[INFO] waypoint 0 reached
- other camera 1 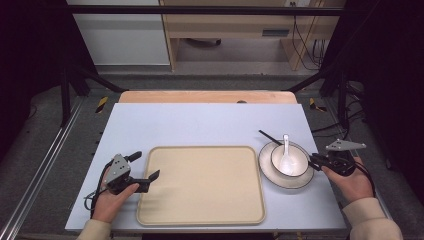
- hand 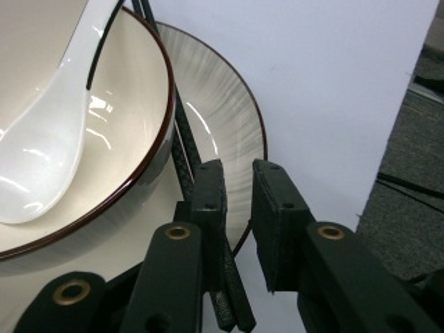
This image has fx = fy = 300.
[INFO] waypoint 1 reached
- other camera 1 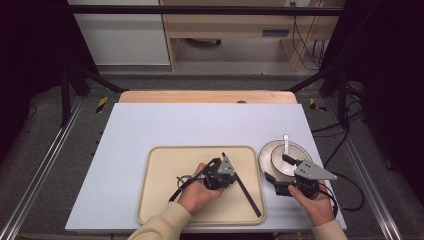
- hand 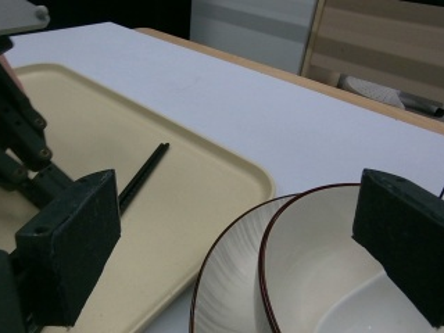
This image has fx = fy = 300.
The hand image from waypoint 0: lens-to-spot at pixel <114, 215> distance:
9.4 centimeters
